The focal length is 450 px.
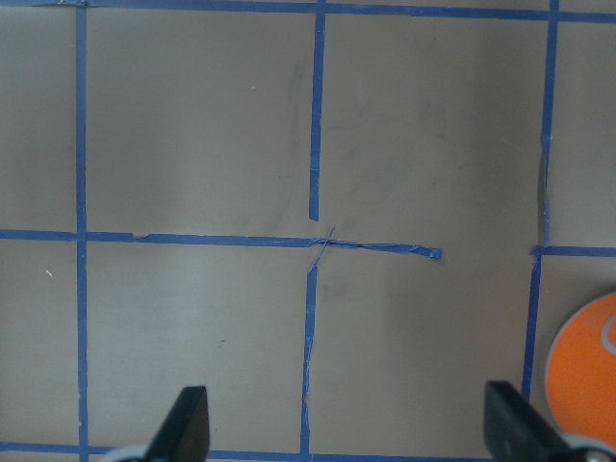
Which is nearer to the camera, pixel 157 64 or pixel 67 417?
pixel 157 64

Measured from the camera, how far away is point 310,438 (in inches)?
19.41

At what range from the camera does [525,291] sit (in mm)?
478

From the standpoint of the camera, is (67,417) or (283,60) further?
(67,417)

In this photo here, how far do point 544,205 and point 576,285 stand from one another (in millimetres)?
93

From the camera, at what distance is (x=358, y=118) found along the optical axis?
1.515ft

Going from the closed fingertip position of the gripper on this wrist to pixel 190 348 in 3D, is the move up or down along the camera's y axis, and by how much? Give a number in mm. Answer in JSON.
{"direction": "down", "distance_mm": 68}

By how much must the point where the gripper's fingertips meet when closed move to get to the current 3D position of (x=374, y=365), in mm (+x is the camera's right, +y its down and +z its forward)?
(59, 86, 325)

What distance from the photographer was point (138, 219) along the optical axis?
1.546ft

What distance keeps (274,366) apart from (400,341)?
13.9 centimetres

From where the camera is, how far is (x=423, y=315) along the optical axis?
48.0 centimetres

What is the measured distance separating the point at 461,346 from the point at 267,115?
0.322m

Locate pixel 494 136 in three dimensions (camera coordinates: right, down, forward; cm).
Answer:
(19.2, -10.0, 46.4)

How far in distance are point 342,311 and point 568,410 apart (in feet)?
0.845

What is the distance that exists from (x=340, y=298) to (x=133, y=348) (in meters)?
0.231

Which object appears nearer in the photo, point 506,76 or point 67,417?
point 506,76

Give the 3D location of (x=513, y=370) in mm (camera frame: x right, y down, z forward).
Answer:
(222, 150, 485)

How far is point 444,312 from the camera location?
0.480 metres

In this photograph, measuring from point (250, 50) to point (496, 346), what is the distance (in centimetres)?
40.7

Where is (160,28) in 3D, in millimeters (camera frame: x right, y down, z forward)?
(-151, -208, 453)

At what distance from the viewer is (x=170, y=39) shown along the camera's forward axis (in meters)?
0.454

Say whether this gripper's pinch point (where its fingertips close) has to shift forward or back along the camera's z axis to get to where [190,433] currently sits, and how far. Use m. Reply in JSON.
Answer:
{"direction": "back", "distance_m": 0.036}

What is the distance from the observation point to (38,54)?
0.456 m

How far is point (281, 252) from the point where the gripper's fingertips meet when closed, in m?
0.319

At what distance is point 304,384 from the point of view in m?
0.487
